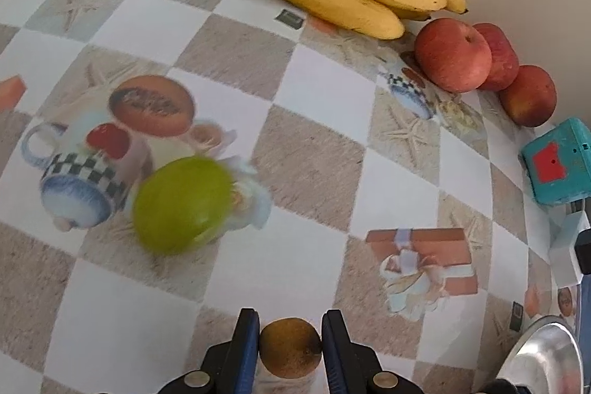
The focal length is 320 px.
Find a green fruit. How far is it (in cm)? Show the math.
Location: (180, 210)
Endpoints: (168, 163), (199, 246)
Size in pixels = √((199 − 168)² + (246 − 163)²) = 89 px
Actual size ≈ 3.7 cm
Distance from the camera = focal length × actual size ÷ size in pixels = 320 × 3.7 ÷ 89 = 13.3 cm
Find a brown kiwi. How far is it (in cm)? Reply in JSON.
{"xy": [291, 345], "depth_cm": 10.8}
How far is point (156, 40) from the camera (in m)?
0.170
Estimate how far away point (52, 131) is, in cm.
13.9
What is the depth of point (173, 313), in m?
0.142
